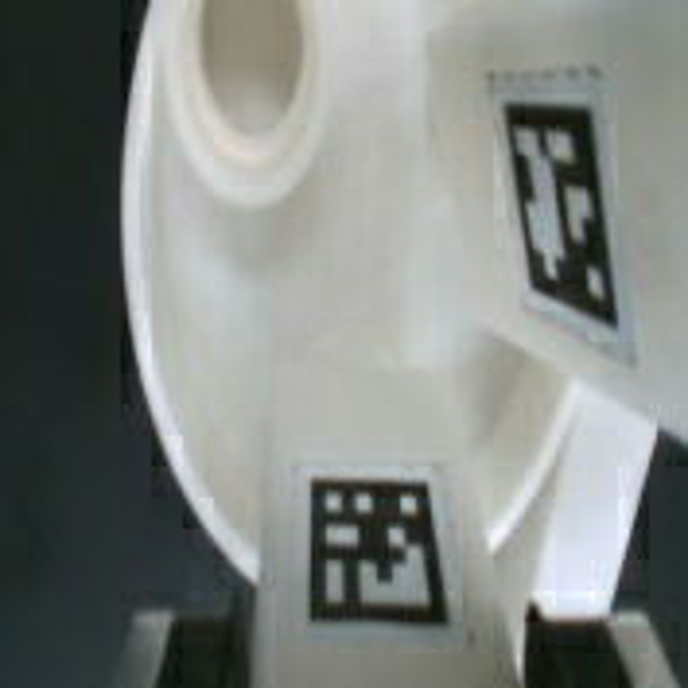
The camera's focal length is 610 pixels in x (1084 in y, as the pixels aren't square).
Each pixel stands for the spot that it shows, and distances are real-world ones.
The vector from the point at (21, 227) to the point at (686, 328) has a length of 0.137 m.
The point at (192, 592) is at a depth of 0.166 m.
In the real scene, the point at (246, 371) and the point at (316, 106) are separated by 0.039 m, point to point.
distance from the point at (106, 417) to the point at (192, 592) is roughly 0.035 m
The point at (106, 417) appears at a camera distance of 0.155 m.
